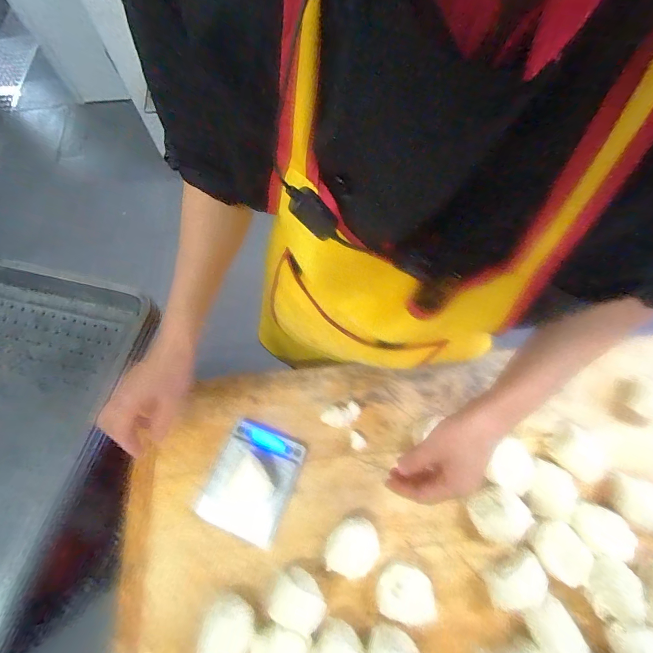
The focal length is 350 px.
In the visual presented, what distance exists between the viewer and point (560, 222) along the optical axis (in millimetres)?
182

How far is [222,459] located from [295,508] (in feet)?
0.38

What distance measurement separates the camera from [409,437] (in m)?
0.48

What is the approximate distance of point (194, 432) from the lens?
0.48m

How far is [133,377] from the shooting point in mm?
378

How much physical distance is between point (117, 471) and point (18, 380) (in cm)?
22.2

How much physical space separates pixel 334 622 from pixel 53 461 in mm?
427

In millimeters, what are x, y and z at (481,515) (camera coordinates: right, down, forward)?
(190, 232, 423)

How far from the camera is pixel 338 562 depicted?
0.41 m

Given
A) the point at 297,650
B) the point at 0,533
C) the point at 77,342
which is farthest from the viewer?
the point at 77,342

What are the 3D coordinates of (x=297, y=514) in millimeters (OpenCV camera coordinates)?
(-37, 244, 450)

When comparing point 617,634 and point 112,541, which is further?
point 112,541

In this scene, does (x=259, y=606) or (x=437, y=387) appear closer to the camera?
(x=259, y=606)

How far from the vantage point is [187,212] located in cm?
38.3

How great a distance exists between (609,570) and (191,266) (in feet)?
1.93

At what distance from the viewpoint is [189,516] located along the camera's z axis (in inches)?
17.48

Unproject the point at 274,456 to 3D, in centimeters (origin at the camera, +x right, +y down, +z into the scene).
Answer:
(-6.9, 17.3, 46.0)

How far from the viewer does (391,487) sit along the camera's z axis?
1.204ft

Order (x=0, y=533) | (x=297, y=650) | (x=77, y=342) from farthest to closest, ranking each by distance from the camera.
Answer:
(x=77, y=342) > (x=0, y=533) > (x=297, y=650)

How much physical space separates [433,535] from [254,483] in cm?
23.6

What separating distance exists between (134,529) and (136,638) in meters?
0.11

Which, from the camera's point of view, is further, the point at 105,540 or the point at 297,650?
the point at 105,540

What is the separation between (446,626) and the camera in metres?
0.39
